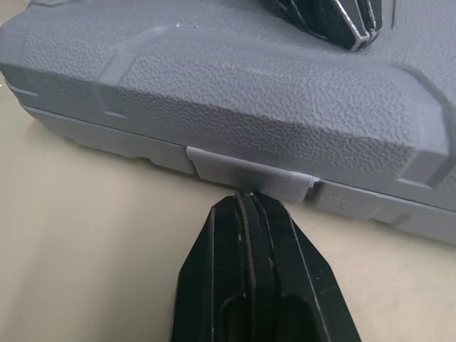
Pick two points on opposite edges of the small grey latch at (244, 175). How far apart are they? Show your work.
Real span ~ 3.6 cm
Opposite edges: (194, 163), (307, 190)
Span in the image = sqrt((307 - 194)**2 + (190 - 163)**2) = 116 px
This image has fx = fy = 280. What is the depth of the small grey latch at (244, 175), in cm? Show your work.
Distance = focal length * real span / span in the image = 280 * 3.6 / 116 = 8.7 cm
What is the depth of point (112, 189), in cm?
11.1
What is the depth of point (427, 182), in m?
0.067
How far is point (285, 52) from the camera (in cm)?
7.7
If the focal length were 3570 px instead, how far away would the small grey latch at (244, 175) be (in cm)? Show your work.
Distance = focal length * real span / span in the image = 3570 * 3.6 / 116 = 110.8 cm
